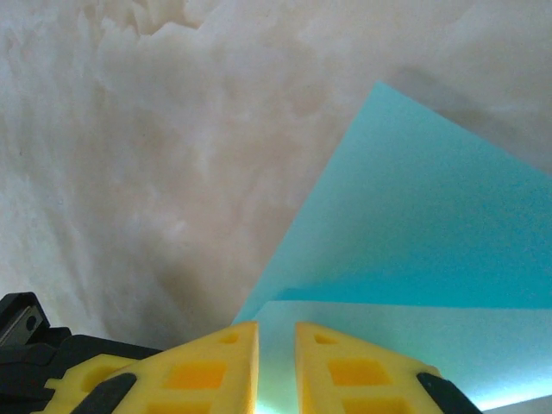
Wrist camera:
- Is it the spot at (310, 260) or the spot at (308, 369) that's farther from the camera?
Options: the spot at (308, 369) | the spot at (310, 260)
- the spot at (310, 260)
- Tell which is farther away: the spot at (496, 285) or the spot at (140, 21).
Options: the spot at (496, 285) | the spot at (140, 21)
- the spot at (140, 21)
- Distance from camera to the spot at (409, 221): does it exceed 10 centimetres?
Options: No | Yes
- No
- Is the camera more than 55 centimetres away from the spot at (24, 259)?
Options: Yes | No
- No
